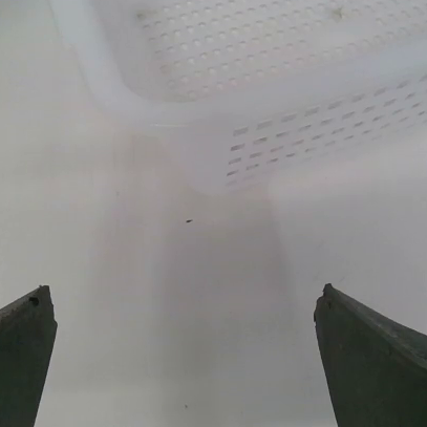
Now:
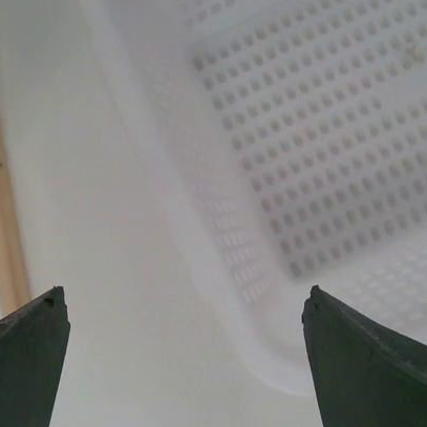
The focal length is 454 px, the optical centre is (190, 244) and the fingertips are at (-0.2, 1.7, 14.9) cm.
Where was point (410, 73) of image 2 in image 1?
[335, 24]
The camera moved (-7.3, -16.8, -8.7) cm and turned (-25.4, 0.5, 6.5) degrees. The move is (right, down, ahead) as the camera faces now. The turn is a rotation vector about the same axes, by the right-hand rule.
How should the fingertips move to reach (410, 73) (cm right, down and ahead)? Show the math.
Same point in image 1: (335, 24)
Lens distortion: small
With the camera's turn undone = (335, 24) rotated by (25.4, -0.5, -6.5) degrees = (343, -346)
Disparity in y = -346 - 73 = -419 px
Pixels from centre = -346 - 244 = -590 px
Depth = (focal length * move down - pixels from centre * move ahead) / disparity = (454 * (-16.8) - (-590) * (-8.7)) / (-419) = (-7627.2 - 5133) / (-419) = -12760.2 / (-419) = 30.5 cm
Right of the camera ≈ 14.9 cm
Down from the camera ≈ -11.6 cm
From the fingertips = (right, down, depth) - fingertips = (14.9, -11.6, 30.5) - (-0.2, 1.7, 14.9) = (15.1, -13.3, 15.6) cm
Between the fingers? no
